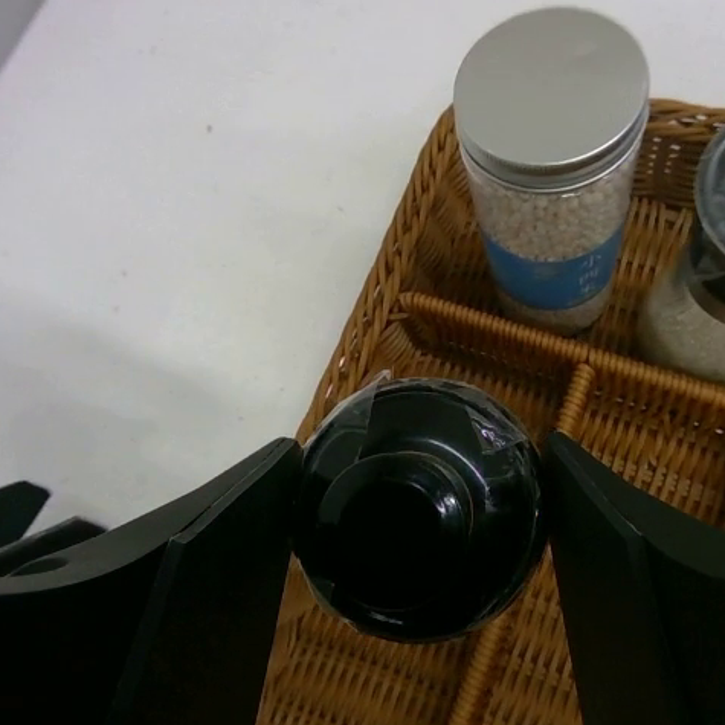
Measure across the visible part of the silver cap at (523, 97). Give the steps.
True span ≈ 5.6 cm
Opposite edges: (454, 97), (646, 97)
Span in the image = 646 - 454 = 192 px
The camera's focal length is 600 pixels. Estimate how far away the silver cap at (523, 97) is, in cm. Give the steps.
Depth = focal length * true span / span in the image = 600 * 5.6 / 192 = 17.5 cm
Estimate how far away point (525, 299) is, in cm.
26.4
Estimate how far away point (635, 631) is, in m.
0.08
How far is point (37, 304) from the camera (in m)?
0.39
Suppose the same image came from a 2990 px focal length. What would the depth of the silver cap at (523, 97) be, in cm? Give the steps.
Depth = focal length * true span / span in the image = 2990 * 5.6 / 192 = 87.2 cm
